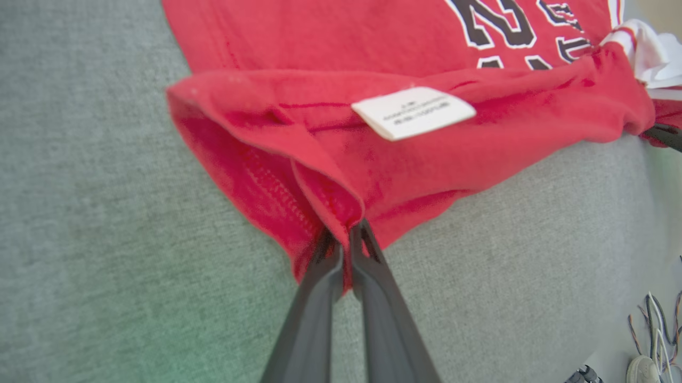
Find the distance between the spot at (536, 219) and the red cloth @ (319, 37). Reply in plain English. As the crow flies, the spot at (536, 219) to the red cloth @ (319, 37) is 146 mm.
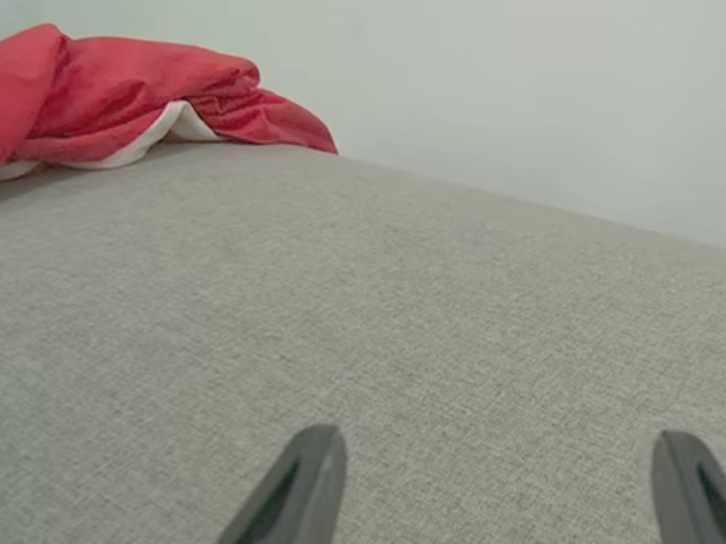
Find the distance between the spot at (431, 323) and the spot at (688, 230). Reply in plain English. As the crow flies, the spot at (431, 323) to the spot at (688, 230) is 439 mm.
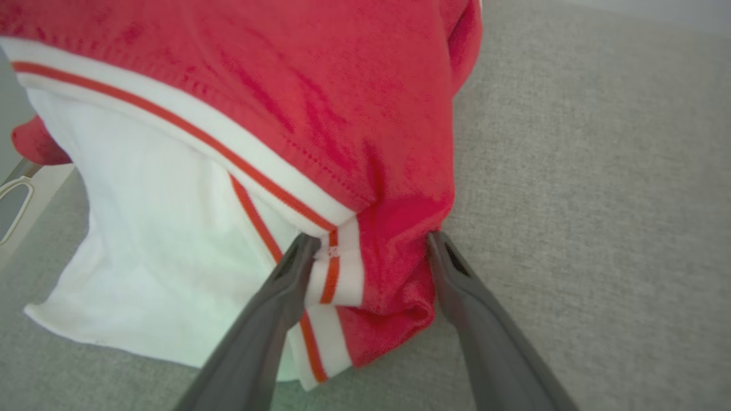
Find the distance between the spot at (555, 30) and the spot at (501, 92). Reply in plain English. As the crow flies, the spot at (555, 30) to the spot at (501, 92) is 54 mm.
